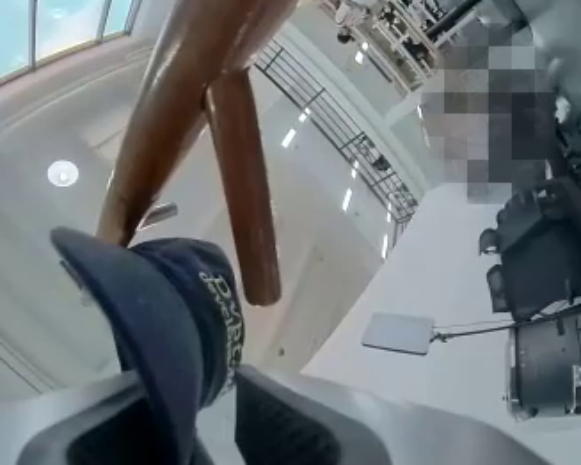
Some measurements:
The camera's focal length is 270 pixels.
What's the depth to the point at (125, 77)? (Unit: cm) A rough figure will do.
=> 470
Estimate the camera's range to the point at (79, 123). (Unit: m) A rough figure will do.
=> 3.82
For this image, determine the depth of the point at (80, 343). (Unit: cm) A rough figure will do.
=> 126
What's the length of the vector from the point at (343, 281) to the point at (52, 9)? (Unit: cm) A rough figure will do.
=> 960
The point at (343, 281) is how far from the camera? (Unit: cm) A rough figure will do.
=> 828
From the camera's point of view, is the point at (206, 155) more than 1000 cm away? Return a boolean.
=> False
